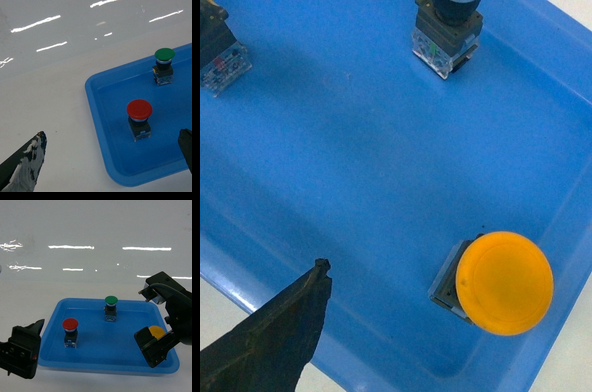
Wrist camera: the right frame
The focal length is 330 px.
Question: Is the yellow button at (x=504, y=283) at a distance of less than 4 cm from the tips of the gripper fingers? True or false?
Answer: true

